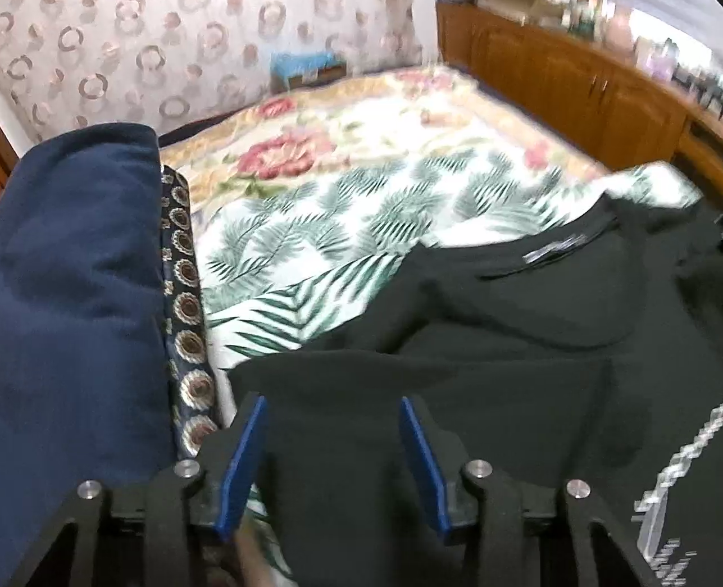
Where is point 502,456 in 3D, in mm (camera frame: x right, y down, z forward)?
(68, 75, 139)

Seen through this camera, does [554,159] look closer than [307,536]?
No

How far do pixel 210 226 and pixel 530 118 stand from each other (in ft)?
3.136

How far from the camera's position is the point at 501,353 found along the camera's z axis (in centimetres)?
17.1

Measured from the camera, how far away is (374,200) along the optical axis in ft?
2.096

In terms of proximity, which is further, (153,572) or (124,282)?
(124,282)

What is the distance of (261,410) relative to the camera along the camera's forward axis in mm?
103

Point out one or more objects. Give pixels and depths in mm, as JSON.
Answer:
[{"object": "palm-leaf sheet", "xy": [338, 232], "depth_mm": 583}, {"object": "black T-shirt", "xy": [535, 390], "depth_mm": 157}]

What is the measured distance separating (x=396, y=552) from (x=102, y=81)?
1938 millimetres

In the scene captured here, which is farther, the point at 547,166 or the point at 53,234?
the point at 547,166

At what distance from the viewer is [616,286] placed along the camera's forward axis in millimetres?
188

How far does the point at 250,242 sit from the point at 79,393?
0.454 metres

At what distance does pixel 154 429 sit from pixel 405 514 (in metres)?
0.104

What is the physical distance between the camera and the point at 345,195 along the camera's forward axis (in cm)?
66.1

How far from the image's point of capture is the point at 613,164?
3.438ft

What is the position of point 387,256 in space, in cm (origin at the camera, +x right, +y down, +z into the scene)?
(1.7, -2.3, 21.8)

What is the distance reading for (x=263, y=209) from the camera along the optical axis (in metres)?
0.586

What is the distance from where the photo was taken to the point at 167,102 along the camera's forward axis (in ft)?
4.364
